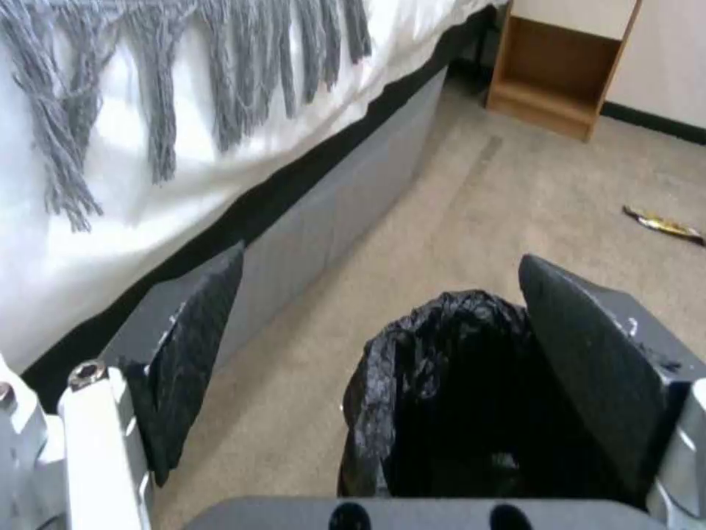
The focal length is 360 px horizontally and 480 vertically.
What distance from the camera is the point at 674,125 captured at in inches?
56.97

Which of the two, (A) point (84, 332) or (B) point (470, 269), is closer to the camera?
(A) point (84, 332)

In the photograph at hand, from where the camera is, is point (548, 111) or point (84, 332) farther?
point (548, 111)

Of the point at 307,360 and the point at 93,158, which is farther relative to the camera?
the point at 307,360

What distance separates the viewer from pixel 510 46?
1.443 meters

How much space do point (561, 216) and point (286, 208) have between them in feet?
2.765

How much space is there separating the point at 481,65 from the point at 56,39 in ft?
5.616

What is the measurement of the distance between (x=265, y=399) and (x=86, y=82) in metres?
0.446

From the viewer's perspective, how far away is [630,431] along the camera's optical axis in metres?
0.088

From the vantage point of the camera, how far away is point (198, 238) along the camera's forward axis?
37.6 cm

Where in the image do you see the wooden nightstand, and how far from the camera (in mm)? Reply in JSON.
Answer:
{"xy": [565, 73], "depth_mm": 1421}

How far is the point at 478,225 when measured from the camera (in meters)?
0.951

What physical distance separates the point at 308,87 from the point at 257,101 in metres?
0.086

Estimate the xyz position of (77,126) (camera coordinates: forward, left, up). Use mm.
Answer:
(220, 169, 64)

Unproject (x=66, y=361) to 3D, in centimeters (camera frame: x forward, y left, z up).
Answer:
(29.2, 23.3, -5.9)

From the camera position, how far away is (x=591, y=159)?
4.165ft

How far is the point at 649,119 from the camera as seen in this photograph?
4.848 feet

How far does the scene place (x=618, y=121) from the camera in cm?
152.7
